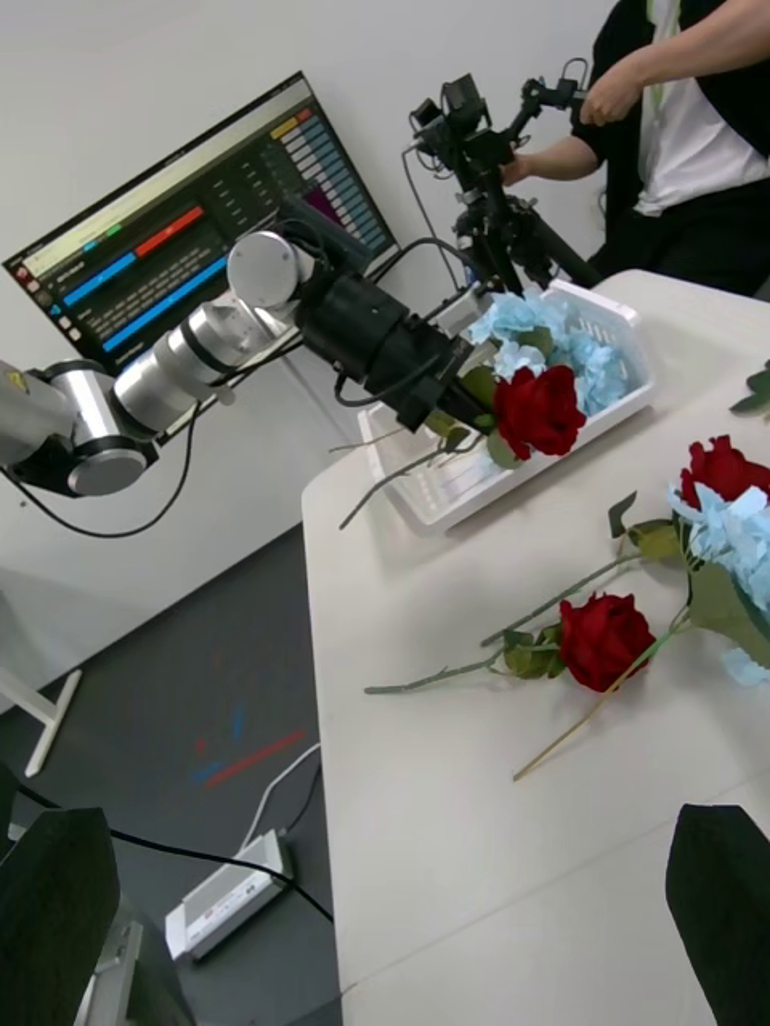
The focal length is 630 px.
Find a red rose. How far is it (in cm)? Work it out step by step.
Position in the image: (600, 643)
Opposite edges: (566, 664), (633, 597)
Span in the image = sqrt((633 - 566)^2 + (664 - 597)^2) = 95 px
Actual span ≈ 7.8 cm
Depth = focal length * actual span / span in the image = 630 * 7.8 / 95 = 51.7 cm
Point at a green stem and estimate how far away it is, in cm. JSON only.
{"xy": [613, 565], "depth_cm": 61.7}
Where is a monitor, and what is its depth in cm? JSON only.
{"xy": [119, 276], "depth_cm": 182.1}
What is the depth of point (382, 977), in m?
0.456
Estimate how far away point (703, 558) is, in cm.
44.8
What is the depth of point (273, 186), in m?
2.003
